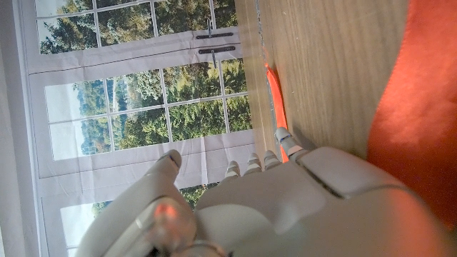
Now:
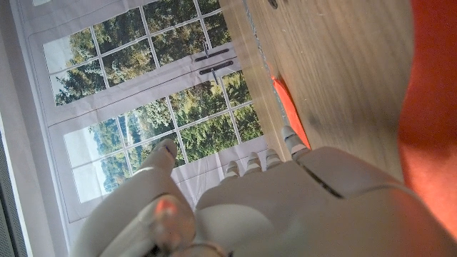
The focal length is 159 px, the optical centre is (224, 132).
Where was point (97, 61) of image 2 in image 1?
[92, 14]
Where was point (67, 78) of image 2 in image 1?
[56, 26]
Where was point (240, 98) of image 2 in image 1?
[235, 87]
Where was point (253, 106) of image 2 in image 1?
[248, 97]
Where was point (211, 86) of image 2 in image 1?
[209, 68]
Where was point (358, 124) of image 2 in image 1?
[336, 121]
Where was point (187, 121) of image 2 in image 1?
[178, 99]
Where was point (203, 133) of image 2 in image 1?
[192, 115]
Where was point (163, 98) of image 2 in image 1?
[157, 70]
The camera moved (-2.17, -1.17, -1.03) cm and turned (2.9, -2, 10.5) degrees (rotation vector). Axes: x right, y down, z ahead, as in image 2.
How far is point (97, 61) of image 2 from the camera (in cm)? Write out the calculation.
In image 1: (92, 14)
Lens distortion: small, but non-square pixels can throw off triangulation
Estimated depth ≈ 58.9 cm
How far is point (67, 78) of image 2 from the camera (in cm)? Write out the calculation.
In image 1: (56, 26)
Lens distortion: small, but non-square pixels can throw off triangulation
Estimated depth ≈ 58.9 cm
